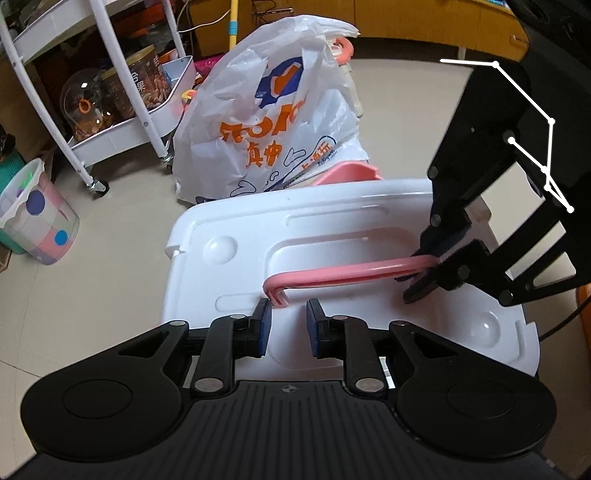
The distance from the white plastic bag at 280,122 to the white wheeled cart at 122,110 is 13.2 inches.
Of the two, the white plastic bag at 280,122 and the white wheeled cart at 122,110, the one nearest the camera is the white plastic bag.
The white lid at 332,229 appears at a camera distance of 7.7 inches.
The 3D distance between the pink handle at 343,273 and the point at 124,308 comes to 15.3 inches.
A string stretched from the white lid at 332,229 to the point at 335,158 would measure 13.6 inches.
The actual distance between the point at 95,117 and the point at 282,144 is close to 16.2 inches.
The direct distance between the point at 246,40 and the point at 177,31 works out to 20.0 inches.
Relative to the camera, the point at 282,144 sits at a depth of 14.9 inches.
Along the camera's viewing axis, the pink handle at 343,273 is 5.6 inches out.
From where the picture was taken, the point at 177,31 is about 23.3 inches away.
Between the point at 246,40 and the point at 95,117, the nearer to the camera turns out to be the point at 246,40.
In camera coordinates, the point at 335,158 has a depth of 19.8 inches.
